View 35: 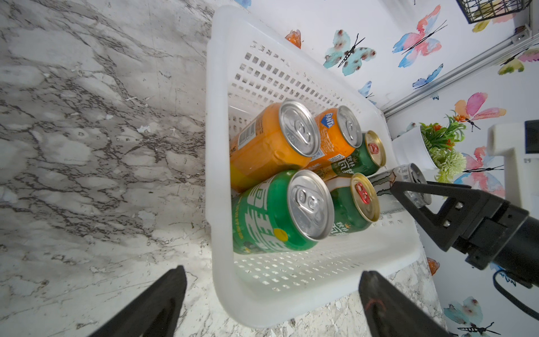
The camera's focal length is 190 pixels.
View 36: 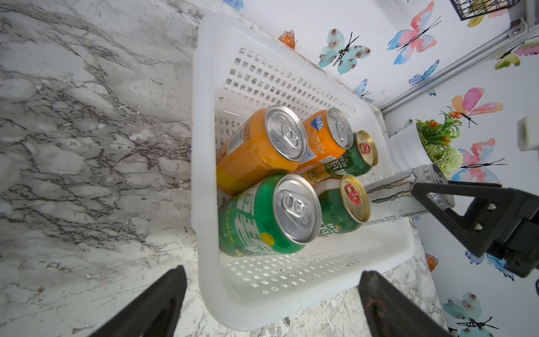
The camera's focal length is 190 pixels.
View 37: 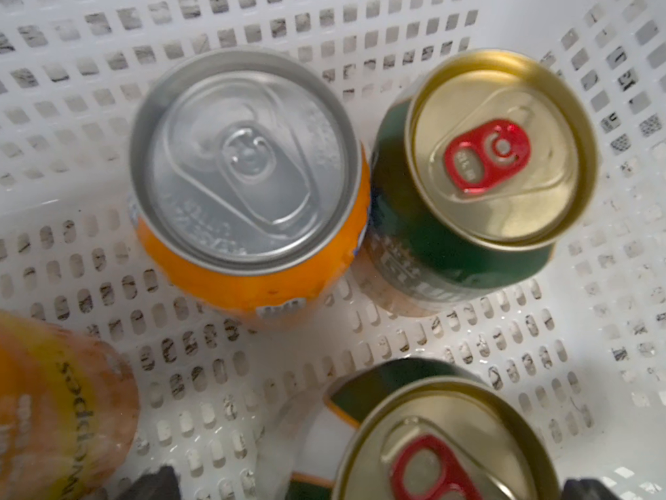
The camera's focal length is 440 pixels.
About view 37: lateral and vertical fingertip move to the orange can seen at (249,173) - 2.7 cm left and 5.6 cm up.
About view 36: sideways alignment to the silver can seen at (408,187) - 16.2 cm right.
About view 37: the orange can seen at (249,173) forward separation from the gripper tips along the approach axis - 3.6 cm.
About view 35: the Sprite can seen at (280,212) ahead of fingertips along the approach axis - 4.8 cm.
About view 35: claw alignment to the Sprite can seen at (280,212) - 0.6 cm right and 0.1 cm up.
